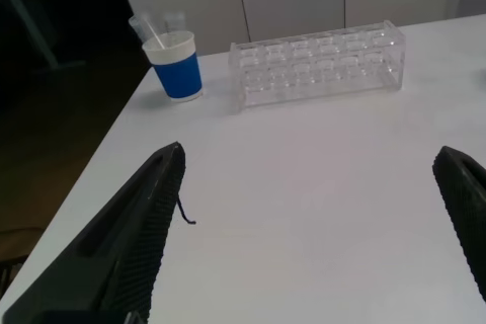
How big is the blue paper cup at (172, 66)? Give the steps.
Actual size ~ 10.2 cm
Edge pixels: (167, 33), (178, 101)
Apparent size = sqrt((178 - 167)**2 + (101 - 33)**2) = 69 px
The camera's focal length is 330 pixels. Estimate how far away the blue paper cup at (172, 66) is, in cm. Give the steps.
Depth = focal length * actual size / apparent size = 330 * 10.2 / 69 = 48.8 cm
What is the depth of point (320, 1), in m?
1.27
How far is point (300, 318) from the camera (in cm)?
24.6
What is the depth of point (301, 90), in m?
0.47
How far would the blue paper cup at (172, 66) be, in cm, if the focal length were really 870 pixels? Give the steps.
Depth = focal length * actual size / apparent size = 870 * 10.2 / 69 = 128.6 cm
